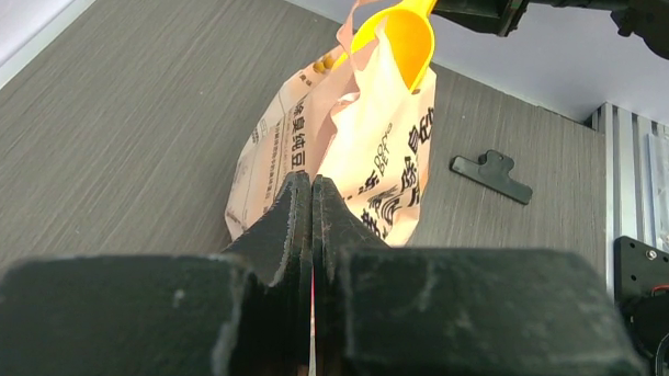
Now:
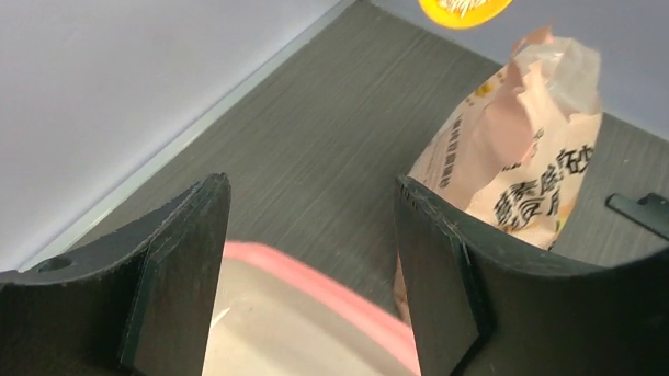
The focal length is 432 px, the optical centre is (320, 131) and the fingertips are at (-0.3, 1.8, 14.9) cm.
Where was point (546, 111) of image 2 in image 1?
[395, 94]
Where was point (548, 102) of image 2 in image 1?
[396, 79]
